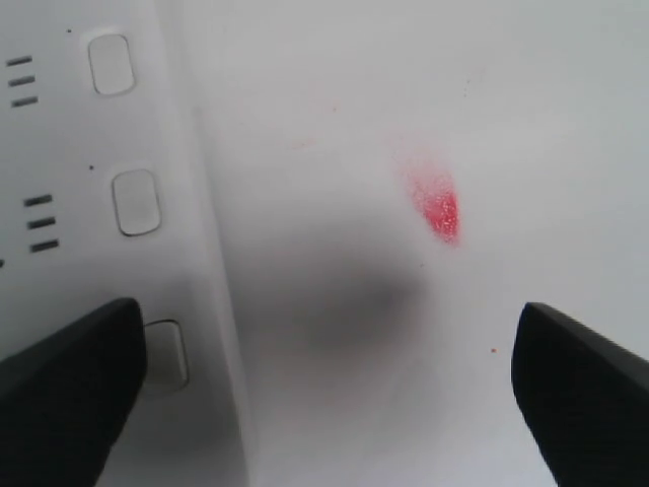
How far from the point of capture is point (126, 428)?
12.8 centimetres

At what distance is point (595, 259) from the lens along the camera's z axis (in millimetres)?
167

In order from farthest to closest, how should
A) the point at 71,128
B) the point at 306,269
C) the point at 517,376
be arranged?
1. the point at 306,269
2. the point at 71,128
3. the point at 517,376

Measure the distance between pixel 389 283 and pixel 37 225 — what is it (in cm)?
10.5

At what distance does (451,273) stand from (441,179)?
0.105 feet

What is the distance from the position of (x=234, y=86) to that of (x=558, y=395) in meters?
0.134

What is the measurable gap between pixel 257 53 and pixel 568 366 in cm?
13.7

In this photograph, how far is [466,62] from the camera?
0.178 metres

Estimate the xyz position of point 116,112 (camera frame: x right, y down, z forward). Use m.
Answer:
(-0.058, -0.031, 0.142)

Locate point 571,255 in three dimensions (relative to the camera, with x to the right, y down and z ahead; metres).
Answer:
(0.082, 0.011, 0.167)

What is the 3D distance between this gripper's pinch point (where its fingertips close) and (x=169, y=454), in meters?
0.048

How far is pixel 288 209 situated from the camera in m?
0.168

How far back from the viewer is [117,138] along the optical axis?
141 mm

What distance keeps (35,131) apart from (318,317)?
9.9cm

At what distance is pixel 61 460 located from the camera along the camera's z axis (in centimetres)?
8.7

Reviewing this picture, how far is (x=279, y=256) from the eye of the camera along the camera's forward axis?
165 millimetres

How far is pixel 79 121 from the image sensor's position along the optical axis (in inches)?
5.54

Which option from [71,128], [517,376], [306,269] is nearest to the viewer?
[517,376]

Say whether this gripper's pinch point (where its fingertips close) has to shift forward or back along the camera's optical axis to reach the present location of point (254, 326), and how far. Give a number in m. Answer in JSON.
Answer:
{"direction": "forward", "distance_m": 0.041}

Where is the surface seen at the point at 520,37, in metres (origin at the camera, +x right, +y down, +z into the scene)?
(0.070, -0.066, 0.179)

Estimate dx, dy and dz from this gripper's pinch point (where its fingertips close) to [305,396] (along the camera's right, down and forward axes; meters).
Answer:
(-0.007, 0.021, 0.038)

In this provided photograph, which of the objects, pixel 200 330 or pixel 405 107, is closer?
pixel 200 330

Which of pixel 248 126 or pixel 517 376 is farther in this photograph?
pixel 248 126

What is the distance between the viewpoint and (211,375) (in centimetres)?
13.3

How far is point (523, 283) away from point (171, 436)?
0.116 m

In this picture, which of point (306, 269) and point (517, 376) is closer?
point (517, 376)

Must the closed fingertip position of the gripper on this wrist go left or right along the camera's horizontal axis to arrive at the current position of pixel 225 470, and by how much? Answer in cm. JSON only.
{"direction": "left", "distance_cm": 2.7}
